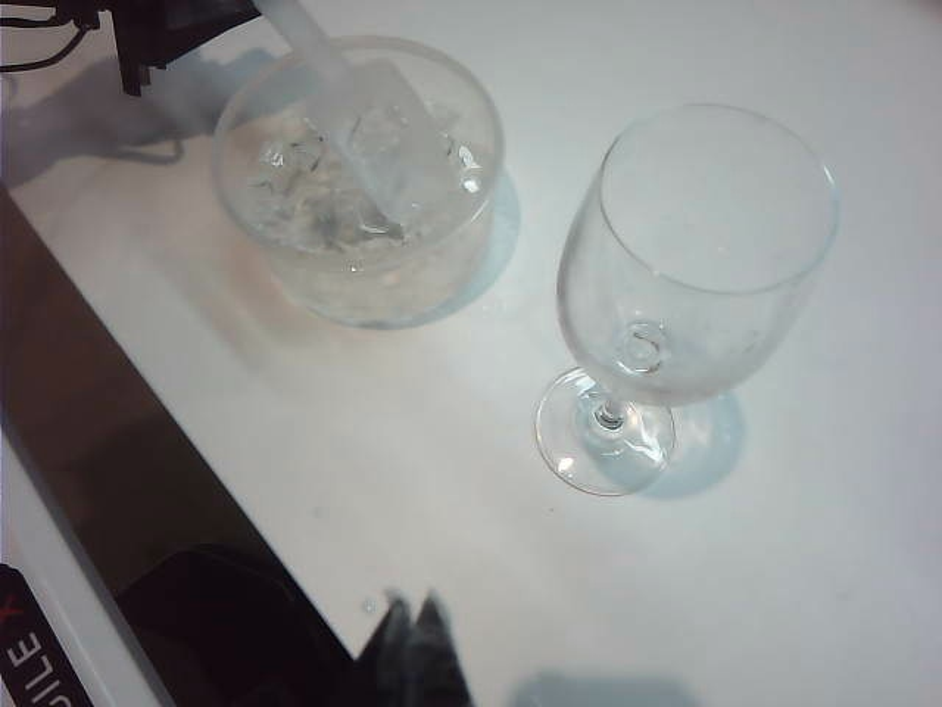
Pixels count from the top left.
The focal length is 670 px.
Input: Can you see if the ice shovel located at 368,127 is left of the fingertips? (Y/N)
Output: Y
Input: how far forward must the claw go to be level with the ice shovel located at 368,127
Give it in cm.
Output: Around 33.2 cm forward.
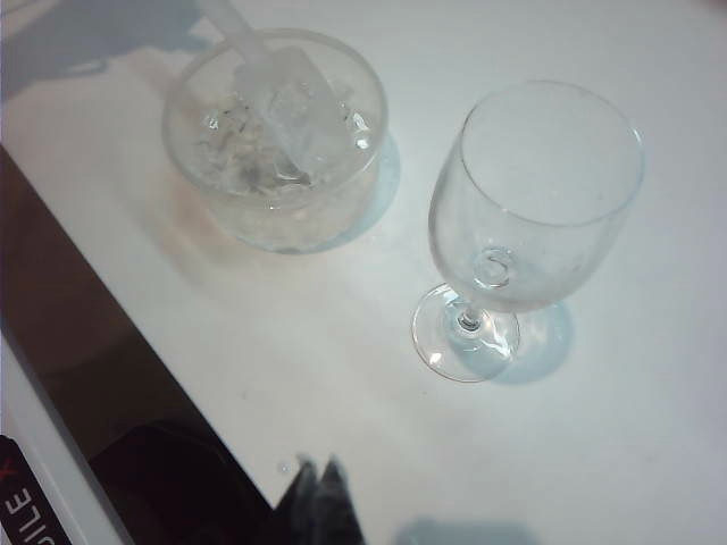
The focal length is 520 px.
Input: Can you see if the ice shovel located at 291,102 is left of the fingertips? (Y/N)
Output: Y
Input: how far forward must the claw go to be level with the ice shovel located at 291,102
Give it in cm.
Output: Around 33.6 cm forward.
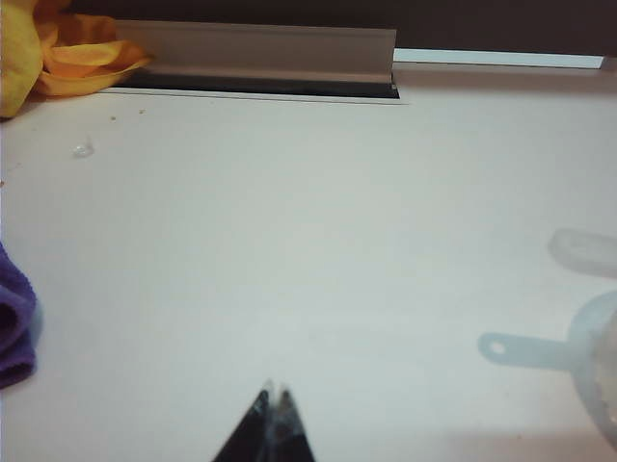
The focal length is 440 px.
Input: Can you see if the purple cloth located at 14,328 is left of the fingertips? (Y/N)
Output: Y
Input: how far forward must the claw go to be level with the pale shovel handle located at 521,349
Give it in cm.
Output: Around 12.1 cm forward.
